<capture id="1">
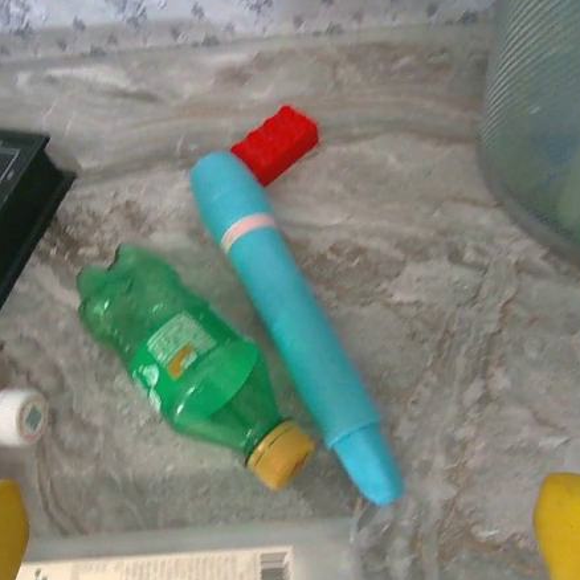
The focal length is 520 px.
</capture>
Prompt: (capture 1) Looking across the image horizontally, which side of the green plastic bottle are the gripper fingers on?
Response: right

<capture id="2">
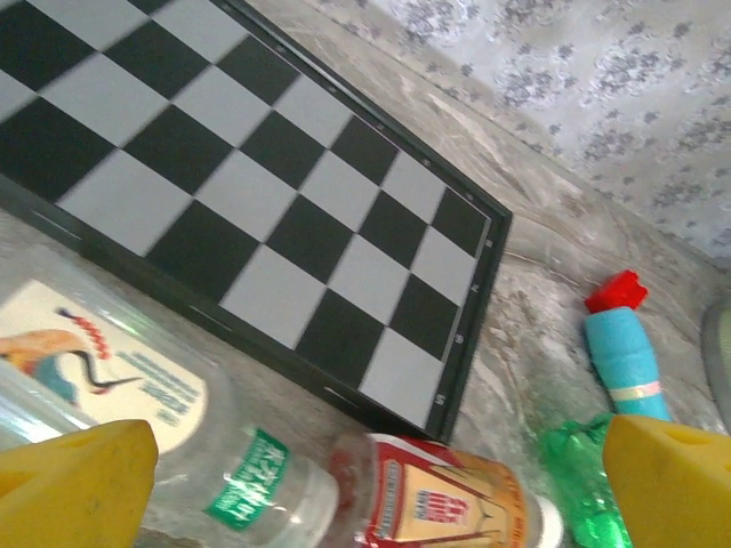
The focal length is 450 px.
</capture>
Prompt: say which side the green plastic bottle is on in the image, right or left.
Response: right

